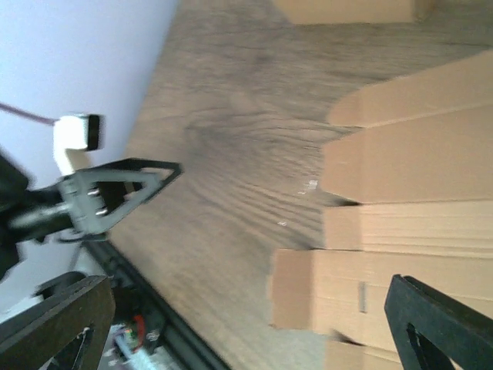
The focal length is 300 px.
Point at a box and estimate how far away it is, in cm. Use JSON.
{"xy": [456, 229], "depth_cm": 26.8}
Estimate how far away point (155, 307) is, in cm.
49.8
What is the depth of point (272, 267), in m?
0.382
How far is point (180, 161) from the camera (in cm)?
55.2
